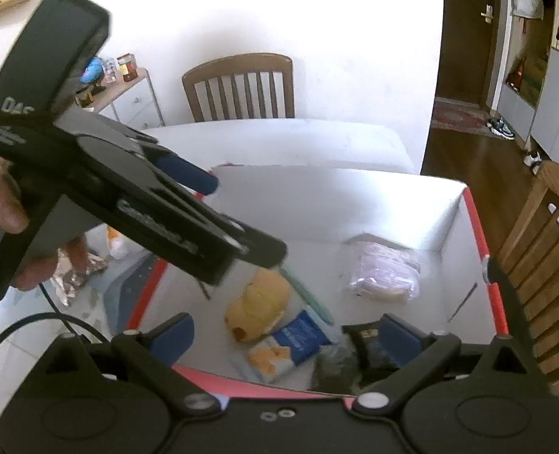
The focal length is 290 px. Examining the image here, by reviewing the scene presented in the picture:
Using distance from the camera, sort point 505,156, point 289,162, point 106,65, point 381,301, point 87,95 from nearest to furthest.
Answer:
point 381,301, point 289,162, point 87,95, point 106,65, point 505,156

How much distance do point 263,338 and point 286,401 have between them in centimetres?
24.0

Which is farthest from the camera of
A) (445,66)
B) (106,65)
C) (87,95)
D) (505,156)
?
(445,66)

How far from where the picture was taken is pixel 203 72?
1.057 m

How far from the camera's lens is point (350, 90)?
3.745ft

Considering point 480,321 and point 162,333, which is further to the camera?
point 480,321

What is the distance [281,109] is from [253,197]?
1.018 meters

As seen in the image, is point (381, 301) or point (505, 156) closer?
point (381, 301)

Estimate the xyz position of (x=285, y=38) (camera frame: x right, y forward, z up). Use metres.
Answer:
(0.018, 1.014, 0.769)

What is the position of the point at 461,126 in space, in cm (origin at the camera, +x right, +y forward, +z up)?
(152.7, 204.4, 87.9)

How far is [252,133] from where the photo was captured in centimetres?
58.9

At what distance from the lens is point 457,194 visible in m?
0.265

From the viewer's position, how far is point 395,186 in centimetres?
28.3

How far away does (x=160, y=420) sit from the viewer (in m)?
0.044

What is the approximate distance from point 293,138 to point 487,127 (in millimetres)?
2476

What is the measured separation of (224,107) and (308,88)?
0.375 m

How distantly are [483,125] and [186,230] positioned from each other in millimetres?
2861

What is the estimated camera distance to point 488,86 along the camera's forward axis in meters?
2.117

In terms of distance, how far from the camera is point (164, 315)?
233mm

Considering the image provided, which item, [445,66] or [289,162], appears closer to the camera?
[289,162]

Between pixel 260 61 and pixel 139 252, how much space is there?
3.181ft

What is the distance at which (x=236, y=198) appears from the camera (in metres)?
0.338

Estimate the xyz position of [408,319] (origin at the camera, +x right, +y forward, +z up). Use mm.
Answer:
(136, 277, -96)
